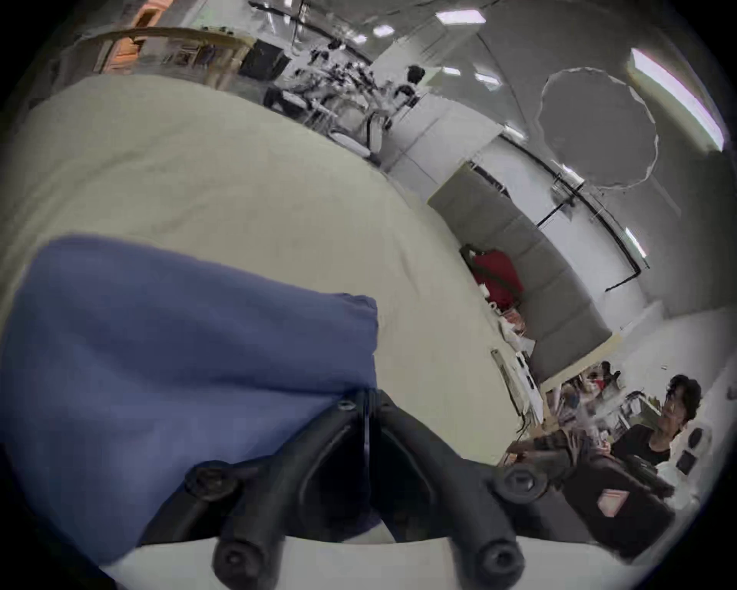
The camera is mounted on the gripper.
[INFO] closer one (pixel 397,421, pixel 234,163): pixel 397,421
[INFO] camera depth of pixel 278,179 (m): 0.287
[INFO] shallower of pixel 539,384 and pixel 419,108: pixel 539,384
